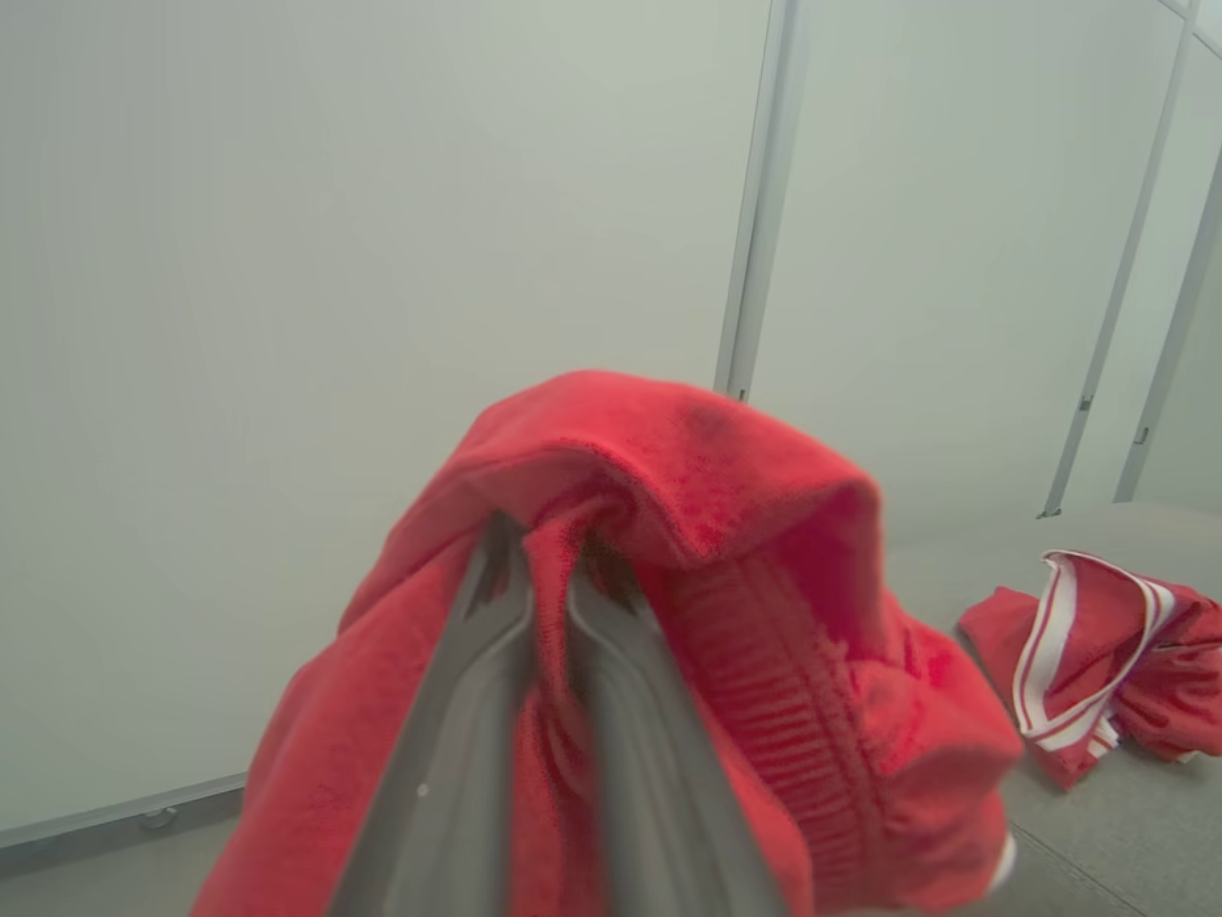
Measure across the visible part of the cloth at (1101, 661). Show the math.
True size ≈ 13.0 cm
Endpoints: (1078, 554), (1119, 740)
Size in pixels = √((1119 − 1078)² + (740 − 554)²) = 190 px
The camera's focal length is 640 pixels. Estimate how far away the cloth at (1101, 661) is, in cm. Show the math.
Depth = focal length × true size / size in pixels = 640 × 13.0 / 190 = 43.8 cm
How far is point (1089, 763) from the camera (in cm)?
39.9
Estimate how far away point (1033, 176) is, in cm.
108.5
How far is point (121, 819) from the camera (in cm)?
65.5
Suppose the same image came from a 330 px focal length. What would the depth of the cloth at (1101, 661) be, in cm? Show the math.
Depth = focal length × true size / size in pixels = 330 × 13.0 / 190 = 22.6 cm
